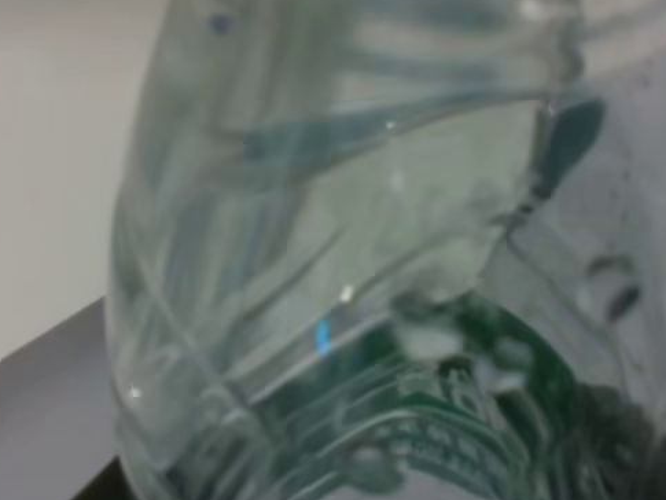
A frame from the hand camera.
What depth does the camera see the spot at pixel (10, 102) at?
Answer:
23.9 cm
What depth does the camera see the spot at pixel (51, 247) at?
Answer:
29.2 cm
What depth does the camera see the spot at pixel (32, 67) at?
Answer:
23.7 cm
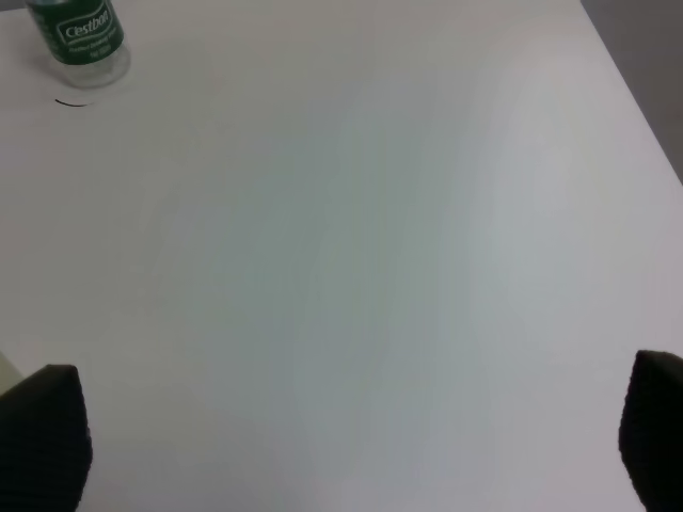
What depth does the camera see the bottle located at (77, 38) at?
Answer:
45.5 cm
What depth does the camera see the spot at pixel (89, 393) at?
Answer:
34.2 cm
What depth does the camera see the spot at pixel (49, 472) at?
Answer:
10.6 cm
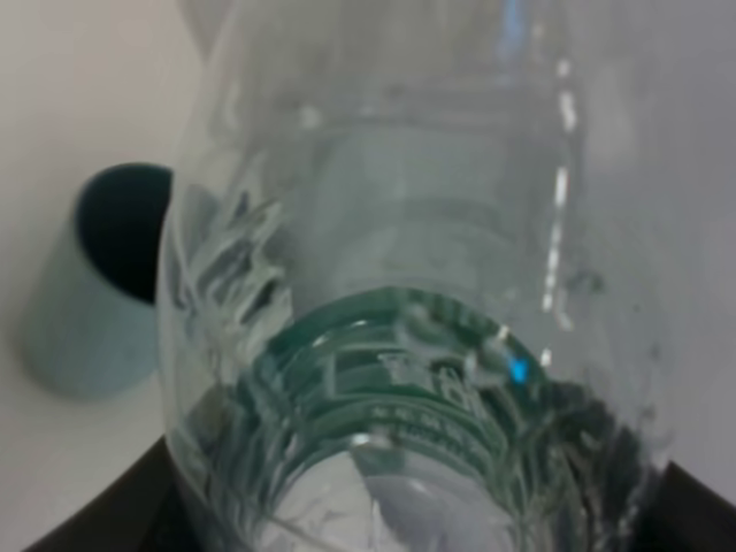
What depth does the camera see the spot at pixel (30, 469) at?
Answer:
29.7 cm
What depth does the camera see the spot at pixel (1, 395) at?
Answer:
30.3 cm
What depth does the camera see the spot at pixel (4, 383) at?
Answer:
30.6 cm
